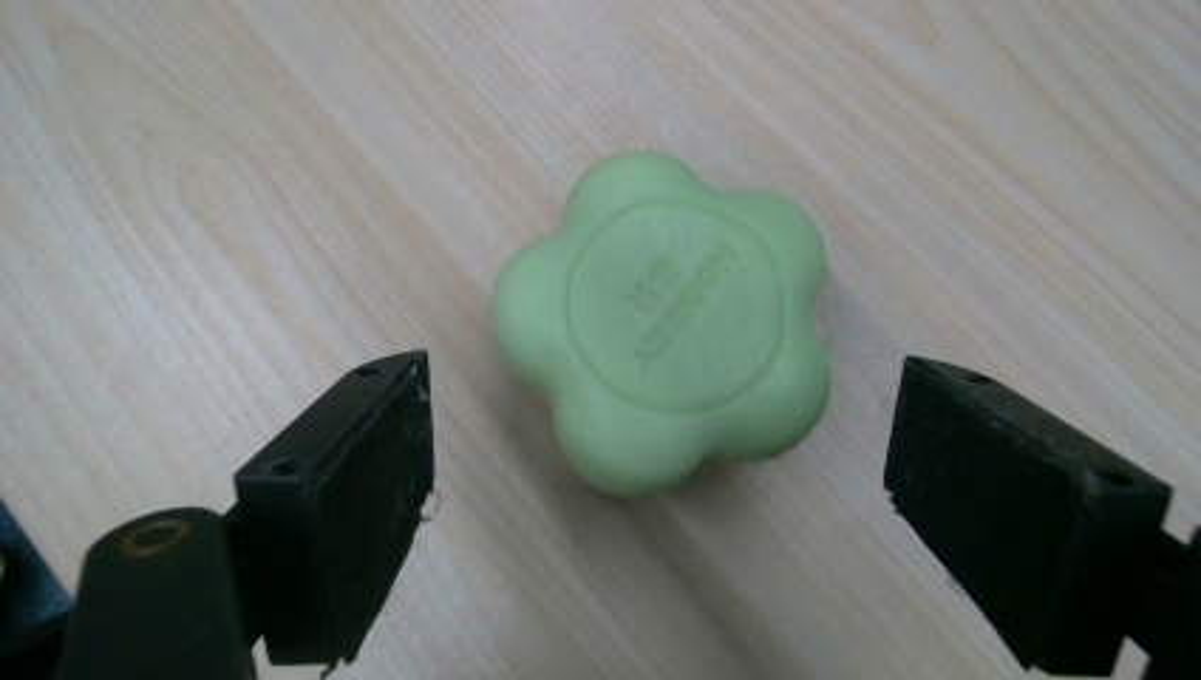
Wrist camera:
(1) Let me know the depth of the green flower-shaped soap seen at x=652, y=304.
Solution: Approximately 10.8cm
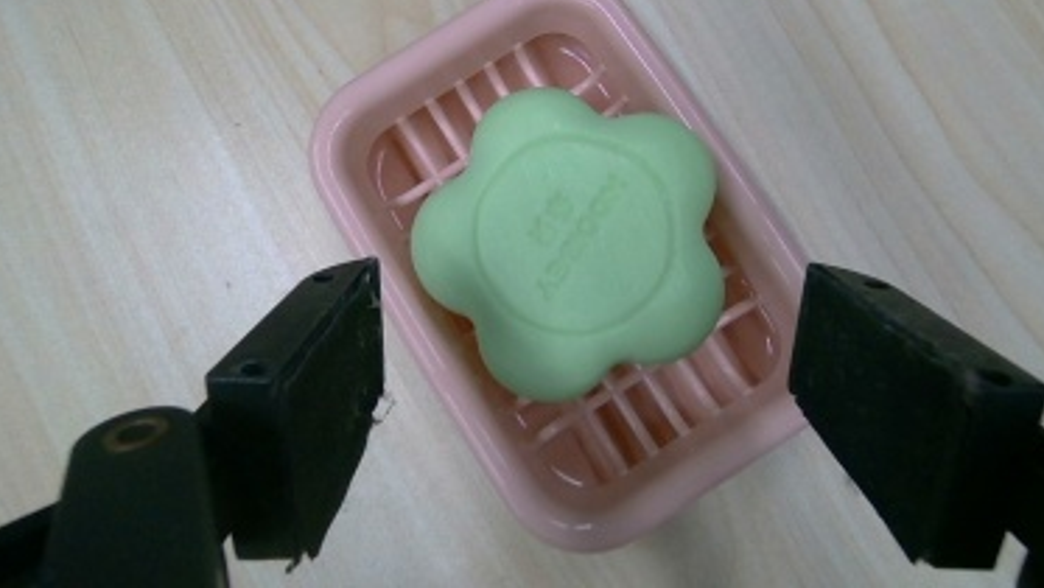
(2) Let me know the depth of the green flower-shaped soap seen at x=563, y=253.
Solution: Approximately 11.8cm
